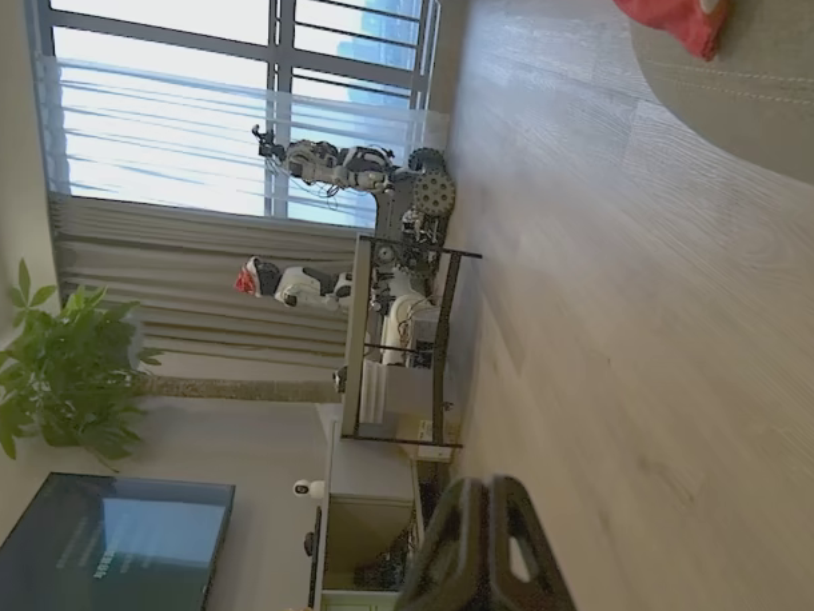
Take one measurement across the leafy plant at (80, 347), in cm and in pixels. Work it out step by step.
Actual span ≈ 80.6 cm
Edges: (48, 442), (100, 290)
Span in the image = √((100 - 48)² + (442 - 290)²) = 161 px
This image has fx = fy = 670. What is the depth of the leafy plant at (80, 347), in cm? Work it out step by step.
Distance from the camera = focal length · actual span / span in the image = 670 · 80.6 / 161 = 335.4 cm
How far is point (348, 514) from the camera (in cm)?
242.9
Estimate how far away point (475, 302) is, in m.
2.554
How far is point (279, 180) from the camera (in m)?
3.739
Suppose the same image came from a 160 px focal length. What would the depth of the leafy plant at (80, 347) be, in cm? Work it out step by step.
Distance from the camera = focal length · actual span / span in the image = 160 · 80.6 / 161 = 80.1 cm
